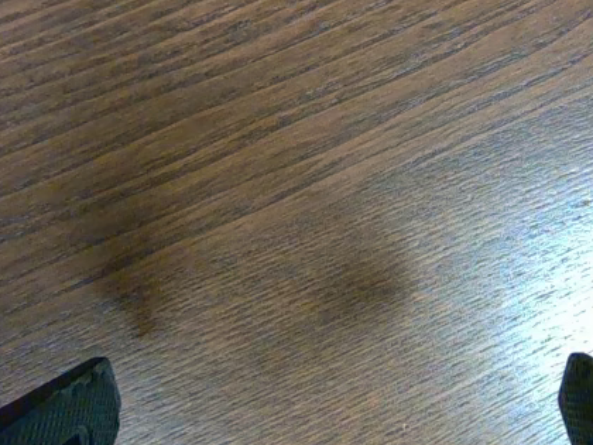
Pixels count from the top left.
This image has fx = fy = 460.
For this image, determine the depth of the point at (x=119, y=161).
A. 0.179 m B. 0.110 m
B.
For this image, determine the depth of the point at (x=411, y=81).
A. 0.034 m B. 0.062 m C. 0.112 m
C.
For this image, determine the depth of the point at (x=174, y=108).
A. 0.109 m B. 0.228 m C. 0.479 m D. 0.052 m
A.
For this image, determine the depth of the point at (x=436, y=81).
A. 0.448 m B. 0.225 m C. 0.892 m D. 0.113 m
D.
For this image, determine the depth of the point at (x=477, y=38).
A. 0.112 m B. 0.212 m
A.
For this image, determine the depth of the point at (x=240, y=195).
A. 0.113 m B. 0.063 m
A.
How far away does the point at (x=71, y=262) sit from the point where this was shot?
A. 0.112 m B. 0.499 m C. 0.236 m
A.
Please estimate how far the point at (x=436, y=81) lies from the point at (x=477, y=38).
0.015 m
